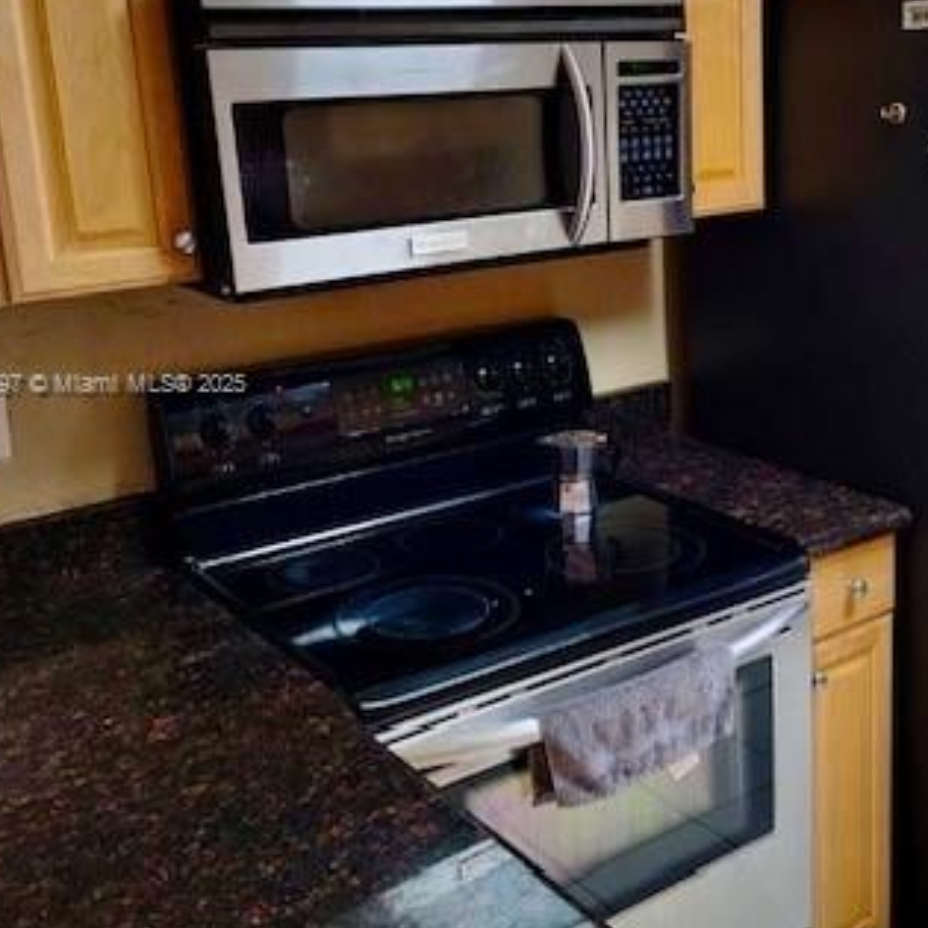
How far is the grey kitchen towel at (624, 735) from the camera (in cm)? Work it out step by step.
Edges: (537, 767), (737, 689)
Actual size ≈ 27.6 cm
Size in pixels = √((737 - 537)² + (767 - 689)²) = 215 px
Focal length ≈ 1290 px
Depth = focal length · actual size / size in pixels = 1290 · 27.6 / 215 = 165.6 cm
